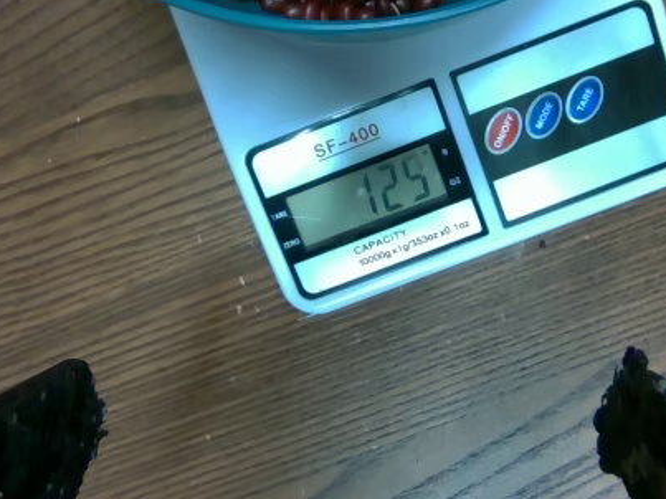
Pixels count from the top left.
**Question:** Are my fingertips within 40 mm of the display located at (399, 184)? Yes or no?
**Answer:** No.

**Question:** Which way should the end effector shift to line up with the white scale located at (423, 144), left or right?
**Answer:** Right.

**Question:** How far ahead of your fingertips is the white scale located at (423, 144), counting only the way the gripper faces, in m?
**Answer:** About 0.100 m.

